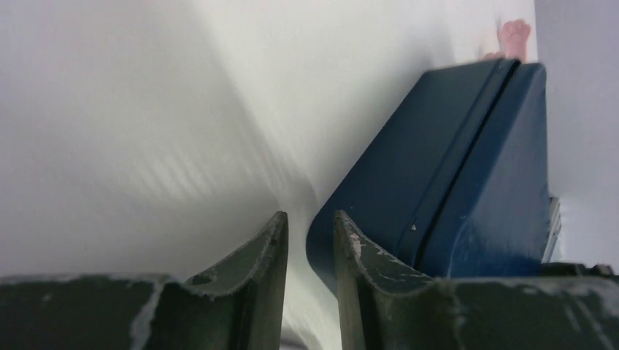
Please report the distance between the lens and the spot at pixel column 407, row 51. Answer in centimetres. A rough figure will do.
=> 22 cm
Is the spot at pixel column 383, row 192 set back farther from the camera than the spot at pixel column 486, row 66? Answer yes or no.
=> No
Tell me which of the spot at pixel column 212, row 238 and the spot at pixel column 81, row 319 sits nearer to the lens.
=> The spot at pixel column 81, row 319
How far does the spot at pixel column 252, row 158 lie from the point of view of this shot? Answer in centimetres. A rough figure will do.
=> 14 cm
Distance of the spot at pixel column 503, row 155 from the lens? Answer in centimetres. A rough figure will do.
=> 16 cm
